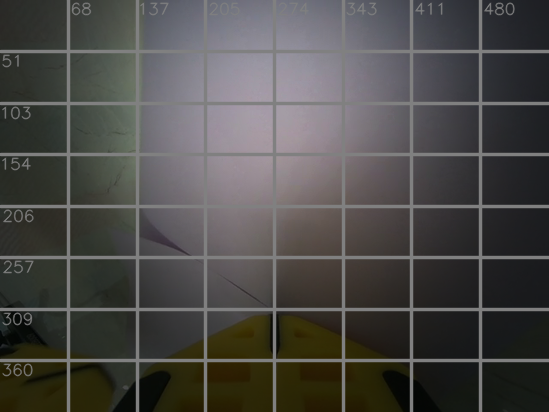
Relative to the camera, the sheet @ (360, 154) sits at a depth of 62 millimeters.
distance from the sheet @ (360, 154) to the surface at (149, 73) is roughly 64 millimeters
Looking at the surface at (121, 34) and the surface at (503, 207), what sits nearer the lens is the surface at (503, 207).
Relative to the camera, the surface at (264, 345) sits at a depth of 72 millimeters.
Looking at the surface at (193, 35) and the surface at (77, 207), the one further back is the surface at (77, 207).
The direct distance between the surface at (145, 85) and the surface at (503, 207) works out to 90 millimeters.
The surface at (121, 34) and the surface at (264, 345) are 90 millimeters apart.
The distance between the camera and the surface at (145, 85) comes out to 94 millimeters.
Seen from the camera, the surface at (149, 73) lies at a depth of 92 millimeters.
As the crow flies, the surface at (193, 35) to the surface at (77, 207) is 117 millimeters.
